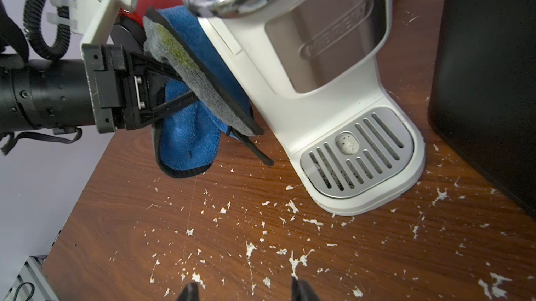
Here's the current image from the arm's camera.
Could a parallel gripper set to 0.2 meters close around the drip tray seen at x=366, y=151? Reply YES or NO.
YES
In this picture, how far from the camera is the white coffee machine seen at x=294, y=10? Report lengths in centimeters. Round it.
12 centimeters
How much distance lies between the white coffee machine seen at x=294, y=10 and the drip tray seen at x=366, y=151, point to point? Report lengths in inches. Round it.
6 inches
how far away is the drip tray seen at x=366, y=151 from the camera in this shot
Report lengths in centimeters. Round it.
23 centimeters
